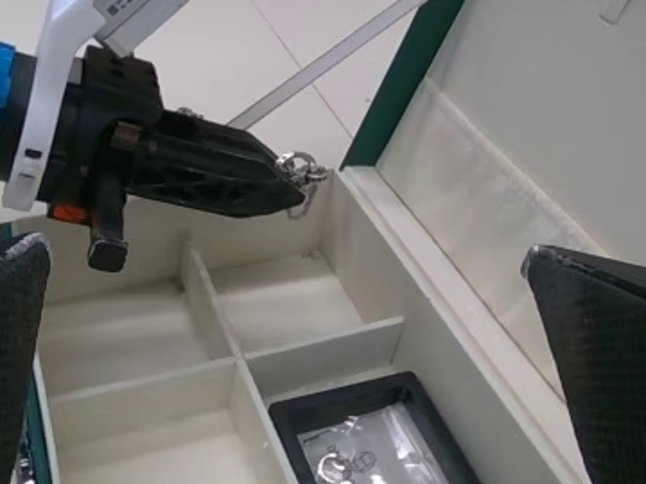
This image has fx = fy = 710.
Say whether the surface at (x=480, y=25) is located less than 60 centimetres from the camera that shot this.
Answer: yes
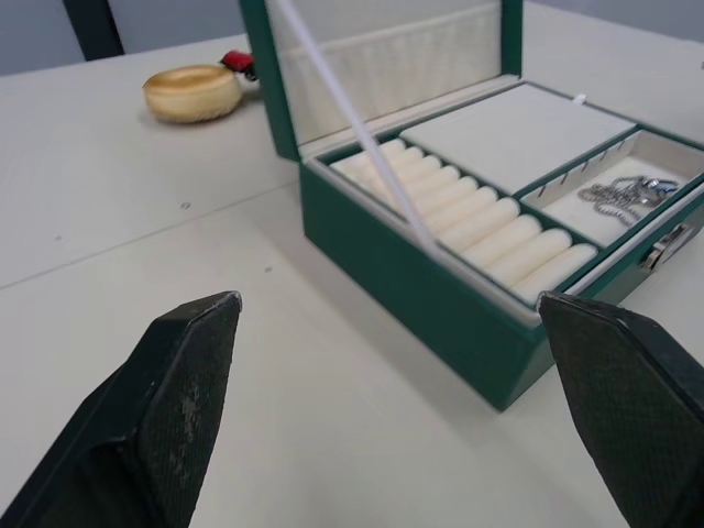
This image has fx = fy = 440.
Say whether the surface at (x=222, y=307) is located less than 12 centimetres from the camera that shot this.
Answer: yes
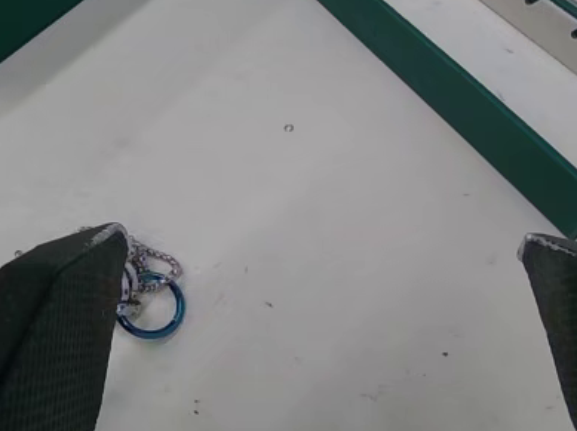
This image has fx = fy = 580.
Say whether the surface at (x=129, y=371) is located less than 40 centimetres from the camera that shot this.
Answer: yes
